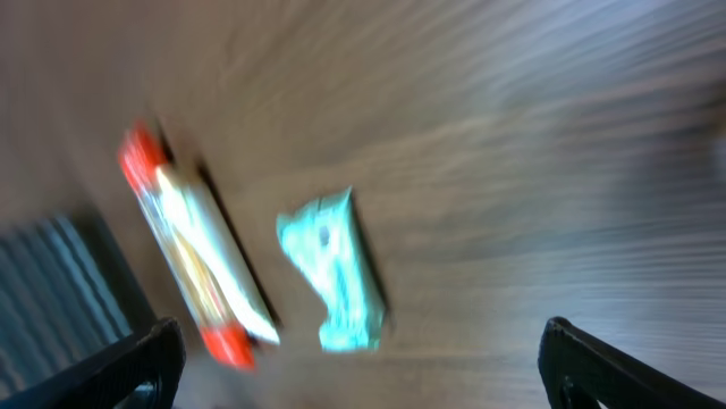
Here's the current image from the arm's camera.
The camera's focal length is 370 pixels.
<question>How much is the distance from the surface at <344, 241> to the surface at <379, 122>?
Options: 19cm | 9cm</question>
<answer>9cm</answer>
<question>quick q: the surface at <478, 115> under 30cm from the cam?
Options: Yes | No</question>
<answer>Yes</answer>
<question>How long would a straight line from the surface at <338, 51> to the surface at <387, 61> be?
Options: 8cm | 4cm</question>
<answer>4cm</answer>
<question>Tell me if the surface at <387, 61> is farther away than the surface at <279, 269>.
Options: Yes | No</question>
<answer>No</answer>
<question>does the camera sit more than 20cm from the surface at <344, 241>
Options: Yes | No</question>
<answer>Yes</answer>
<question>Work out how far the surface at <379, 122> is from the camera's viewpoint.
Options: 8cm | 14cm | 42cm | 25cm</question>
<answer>25cm</answer>
